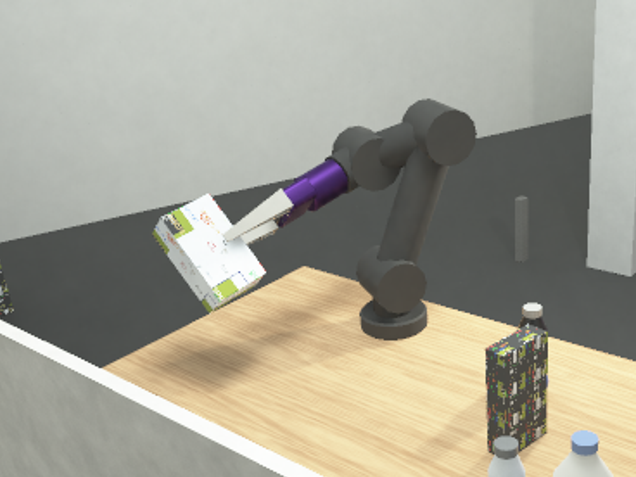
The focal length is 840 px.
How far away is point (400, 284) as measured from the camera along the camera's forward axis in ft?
4.941

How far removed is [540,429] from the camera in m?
1.201

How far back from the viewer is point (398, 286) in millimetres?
1506

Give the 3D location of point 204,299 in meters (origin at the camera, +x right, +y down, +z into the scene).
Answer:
(-0.185, 0.102, 1.400)

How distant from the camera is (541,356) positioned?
3.798 ft

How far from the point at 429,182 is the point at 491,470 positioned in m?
0.617

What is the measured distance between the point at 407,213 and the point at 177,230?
40.1 cm

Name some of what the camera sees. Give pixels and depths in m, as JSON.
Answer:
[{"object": "box", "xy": [517, 386], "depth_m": 1.138}]

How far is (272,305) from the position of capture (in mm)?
1736

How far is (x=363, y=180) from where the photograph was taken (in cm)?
152.0

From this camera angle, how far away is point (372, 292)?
1.528 m

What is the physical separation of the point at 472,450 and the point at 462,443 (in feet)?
0.076

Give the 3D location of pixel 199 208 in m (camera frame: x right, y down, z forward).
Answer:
(-0.193, -0.049, 1.414)

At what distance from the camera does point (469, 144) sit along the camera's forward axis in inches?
57.48
